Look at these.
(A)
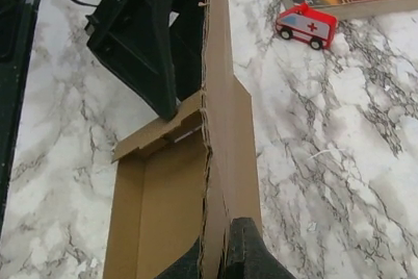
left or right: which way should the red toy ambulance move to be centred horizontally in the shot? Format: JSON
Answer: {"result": "left"}
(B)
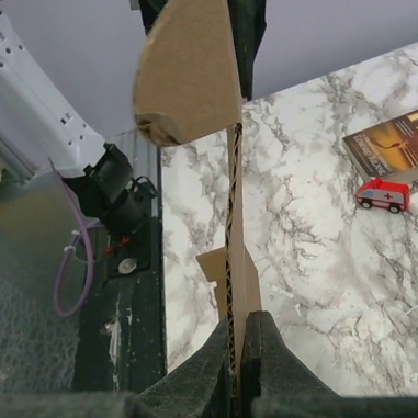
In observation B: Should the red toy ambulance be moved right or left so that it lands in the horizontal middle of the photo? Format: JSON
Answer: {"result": "left"}
